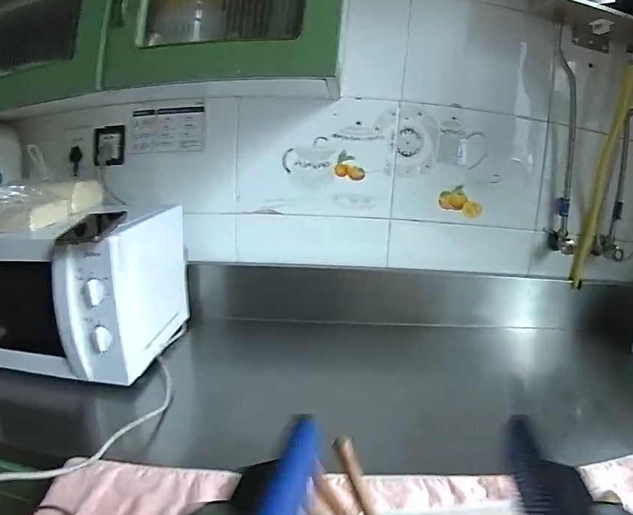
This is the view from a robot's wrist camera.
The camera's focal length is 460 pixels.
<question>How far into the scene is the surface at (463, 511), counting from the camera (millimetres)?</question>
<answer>262</answer>
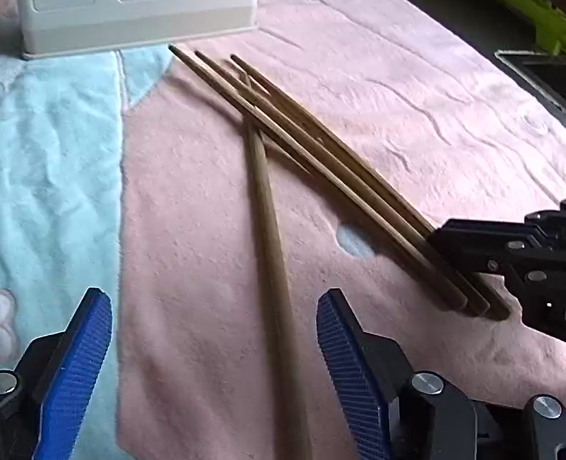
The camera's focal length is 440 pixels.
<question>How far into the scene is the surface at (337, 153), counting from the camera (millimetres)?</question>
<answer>242</answer>
